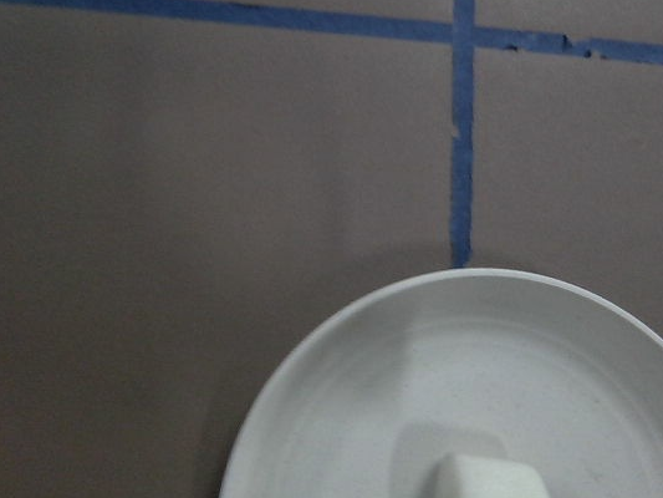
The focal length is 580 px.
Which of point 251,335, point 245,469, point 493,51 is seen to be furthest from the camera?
point 493,51

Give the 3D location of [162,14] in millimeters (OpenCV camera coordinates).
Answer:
(-74, -103, 257)

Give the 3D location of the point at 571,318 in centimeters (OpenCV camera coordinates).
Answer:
(10.0, 2.9, 23.8)

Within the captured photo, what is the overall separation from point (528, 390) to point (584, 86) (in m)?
0.143

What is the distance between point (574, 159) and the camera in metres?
0.264

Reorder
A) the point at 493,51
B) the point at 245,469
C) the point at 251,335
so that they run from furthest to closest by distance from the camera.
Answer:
the point at 493,51, the point at 251,335, the point at 245,469

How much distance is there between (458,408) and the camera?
0.241 meters

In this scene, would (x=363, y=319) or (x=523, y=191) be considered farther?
(x=523, y=191)

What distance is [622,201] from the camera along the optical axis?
263 millimetres

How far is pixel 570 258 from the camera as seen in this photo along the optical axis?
258 mm

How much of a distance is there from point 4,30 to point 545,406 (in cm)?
28.2

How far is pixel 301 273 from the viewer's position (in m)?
0.249

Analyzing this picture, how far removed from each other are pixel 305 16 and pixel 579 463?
22.8 centimetres

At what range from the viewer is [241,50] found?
0.258 metres

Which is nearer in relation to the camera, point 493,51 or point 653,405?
point 653,405

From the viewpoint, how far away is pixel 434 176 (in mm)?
258

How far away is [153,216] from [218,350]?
63mm

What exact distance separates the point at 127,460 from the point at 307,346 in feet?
0.286

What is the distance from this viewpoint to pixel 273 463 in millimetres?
230

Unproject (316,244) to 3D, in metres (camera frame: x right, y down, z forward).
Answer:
(-0.006, -0.002, 0.251)

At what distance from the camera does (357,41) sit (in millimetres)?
262

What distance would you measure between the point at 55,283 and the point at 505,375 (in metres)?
0.191

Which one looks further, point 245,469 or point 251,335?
point 251,335
